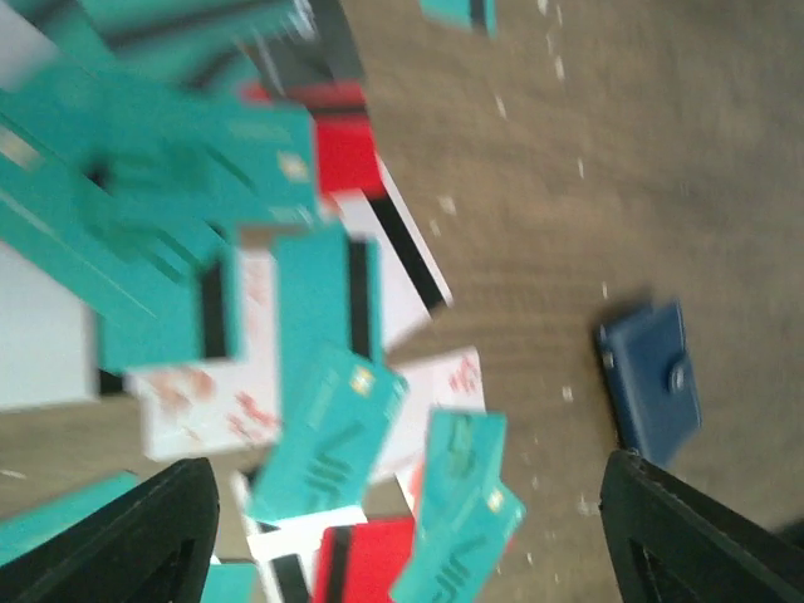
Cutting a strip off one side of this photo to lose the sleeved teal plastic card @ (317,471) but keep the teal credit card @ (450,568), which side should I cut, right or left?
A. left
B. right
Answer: A
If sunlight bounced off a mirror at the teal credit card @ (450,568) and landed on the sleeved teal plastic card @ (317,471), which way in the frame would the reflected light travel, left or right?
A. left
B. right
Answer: A
